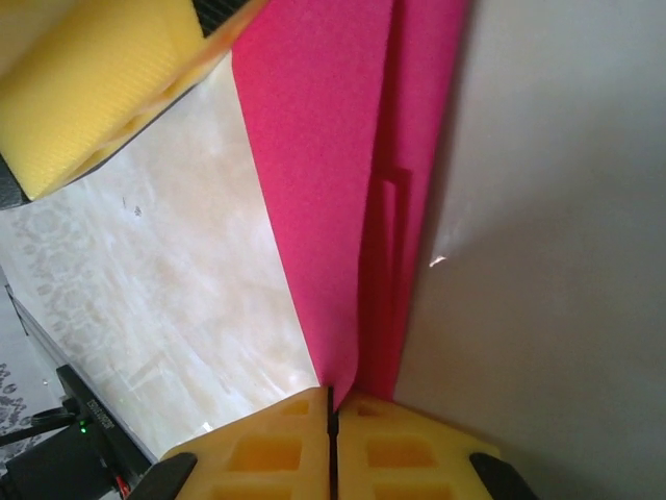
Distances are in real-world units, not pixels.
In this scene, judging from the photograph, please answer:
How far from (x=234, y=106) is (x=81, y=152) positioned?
0.030m

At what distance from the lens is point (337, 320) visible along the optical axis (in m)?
0.084

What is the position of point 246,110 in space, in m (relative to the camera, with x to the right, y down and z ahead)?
(-0.017, -0.028, 0.079)

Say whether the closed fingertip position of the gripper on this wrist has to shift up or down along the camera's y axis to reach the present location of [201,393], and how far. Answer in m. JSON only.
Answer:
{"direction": "down", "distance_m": 0.019}

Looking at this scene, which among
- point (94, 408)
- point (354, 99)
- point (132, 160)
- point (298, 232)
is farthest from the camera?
point (94, 408)

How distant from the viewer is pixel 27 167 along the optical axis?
71 millimetres

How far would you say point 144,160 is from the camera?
0.396ft

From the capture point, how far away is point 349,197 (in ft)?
0.228

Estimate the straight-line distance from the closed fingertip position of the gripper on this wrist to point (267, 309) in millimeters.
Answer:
29

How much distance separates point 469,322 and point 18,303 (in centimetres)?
59.5

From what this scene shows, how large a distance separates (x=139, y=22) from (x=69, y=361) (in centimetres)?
40.9

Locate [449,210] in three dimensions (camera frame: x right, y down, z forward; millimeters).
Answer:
(17, -6, 59)

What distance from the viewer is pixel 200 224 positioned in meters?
0.111

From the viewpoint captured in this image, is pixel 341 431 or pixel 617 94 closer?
pixel 617 94

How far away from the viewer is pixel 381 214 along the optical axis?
0.066 metres

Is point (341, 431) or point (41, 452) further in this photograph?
point (41, 452)

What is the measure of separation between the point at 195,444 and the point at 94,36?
0.215 feet

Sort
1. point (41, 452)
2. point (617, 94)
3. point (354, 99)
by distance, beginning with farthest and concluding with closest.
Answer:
point (41, 452) → point (354, 99) → point (617, 94)

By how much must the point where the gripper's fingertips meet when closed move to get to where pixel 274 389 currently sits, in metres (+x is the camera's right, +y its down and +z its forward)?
(-0.017, 0.003, 0.023)

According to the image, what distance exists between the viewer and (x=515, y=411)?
0.208 ft

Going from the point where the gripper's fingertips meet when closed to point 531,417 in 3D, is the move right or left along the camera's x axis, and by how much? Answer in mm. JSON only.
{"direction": "right", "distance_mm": 30}

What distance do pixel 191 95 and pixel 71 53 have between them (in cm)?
3.2

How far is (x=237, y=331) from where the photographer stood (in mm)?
118

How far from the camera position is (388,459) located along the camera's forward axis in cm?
7.1

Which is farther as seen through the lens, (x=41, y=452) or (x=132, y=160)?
(x=41, y=452)

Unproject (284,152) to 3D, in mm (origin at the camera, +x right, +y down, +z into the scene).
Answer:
(-9, -19, 76)

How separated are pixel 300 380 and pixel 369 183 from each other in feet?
0.196
